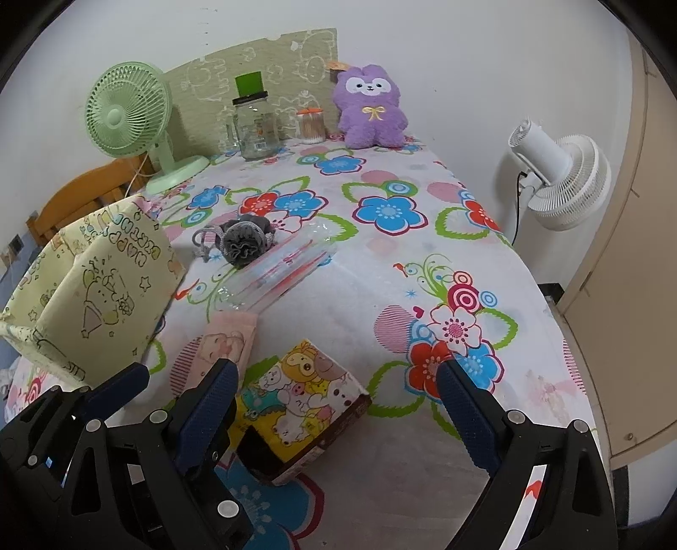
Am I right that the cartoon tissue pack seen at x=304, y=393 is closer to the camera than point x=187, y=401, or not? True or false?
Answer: False
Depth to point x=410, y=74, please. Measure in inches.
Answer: ~17.0 in
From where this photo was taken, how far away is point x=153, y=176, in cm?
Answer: ~49.5 cm
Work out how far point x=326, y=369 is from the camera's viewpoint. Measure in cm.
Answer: ~12.5 cm
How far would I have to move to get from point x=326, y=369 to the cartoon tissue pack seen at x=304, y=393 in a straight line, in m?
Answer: ~0.017 m
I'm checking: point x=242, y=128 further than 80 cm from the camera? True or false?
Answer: False
